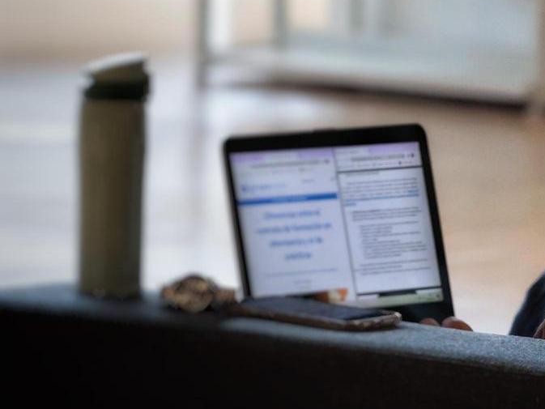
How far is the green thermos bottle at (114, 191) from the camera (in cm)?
344.6
